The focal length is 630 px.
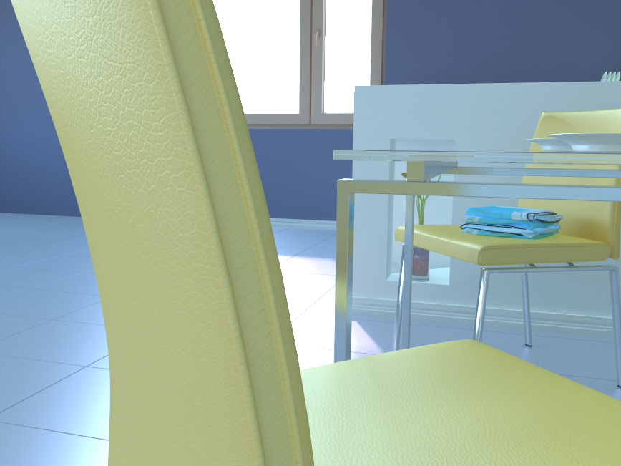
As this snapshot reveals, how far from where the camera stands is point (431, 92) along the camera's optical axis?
2.11m

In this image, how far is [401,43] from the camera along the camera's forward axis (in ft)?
13.9

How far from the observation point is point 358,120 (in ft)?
7.18

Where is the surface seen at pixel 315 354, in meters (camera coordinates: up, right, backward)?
(-0.35, 0.01, -1.82)

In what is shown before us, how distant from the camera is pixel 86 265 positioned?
121 inches

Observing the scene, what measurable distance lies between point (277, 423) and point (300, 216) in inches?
173

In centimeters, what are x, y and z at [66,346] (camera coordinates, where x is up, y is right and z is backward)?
(-34, -72, -186)

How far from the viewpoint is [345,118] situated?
176 inches

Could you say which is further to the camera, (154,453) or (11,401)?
(11,401)

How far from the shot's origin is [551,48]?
4.00 m

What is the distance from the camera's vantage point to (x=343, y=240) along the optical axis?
78 centimetres

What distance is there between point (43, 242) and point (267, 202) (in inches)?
62.1

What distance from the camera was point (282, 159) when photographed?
15.0 ft

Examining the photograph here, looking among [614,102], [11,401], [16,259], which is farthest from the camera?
[16,259]

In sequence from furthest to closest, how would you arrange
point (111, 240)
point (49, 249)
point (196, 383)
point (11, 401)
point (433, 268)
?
point (49, 249)
point (433, 268)
point (11, 401)
point (111, 240)
point (196, 383)

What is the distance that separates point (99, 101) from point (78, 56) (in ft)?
0.07

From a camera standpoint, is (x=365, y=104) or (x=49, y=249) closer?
(x=365, y=104)

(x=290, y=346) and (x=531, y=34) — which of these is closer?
(x=290, y=346)

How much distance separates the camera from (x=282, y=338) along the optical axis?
21 centimetres

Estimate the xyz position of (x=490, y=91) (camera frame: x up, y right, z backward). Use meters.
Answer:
(0.46, 0.58, -2.06)

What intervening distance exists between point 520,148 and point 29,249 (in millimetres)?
2720

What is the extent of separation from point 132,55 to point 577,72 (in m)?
4.26

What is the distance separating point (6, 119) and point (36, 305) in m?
3.48
